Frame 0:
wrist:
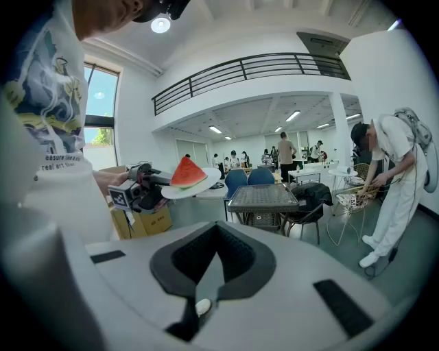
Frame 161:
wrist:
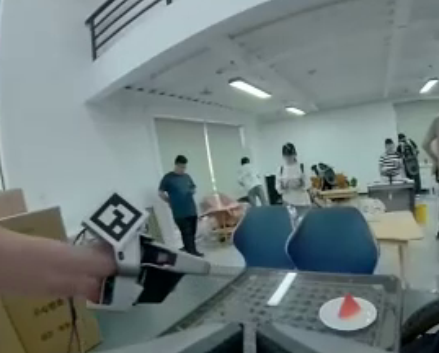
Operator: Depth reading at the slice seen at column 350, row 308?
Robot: around 1.7 feet
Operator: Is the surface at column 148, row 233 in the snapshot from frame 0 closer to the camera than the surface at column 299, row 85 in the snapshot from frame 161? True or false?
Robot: true
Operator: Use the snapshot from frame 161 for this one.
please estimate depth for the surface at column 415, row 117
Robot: around 15.4 feet
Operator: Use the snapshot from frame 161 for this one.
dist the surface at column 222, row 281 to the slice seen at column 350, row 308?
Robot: around 6.9 feet
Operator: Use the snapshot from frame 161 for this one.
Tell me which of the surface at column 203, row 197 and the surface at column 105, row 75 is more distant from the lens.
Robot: the surface at column 203, row 197
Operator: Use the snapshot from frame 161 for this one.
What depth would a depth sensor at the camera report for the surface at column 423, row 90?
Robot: around 13.2 feet
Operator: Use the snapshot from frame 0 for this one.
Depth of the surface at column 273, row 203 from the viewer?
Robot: around 2.6 feet
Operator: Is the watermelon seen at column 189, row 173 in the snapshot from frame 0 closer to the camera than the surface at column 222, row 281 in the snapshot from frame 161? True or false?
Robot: true
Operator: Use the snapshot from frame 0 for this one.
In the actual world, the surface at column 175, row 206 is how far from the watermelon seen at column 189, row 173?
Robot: around 9.4 feet
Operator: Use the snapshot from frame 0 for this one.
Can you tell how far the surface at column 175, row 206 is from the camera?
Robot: around 8.8 feet
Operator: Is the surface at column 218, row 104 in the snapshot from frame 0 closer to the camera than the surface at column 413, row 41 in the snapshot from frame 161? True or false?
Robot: true
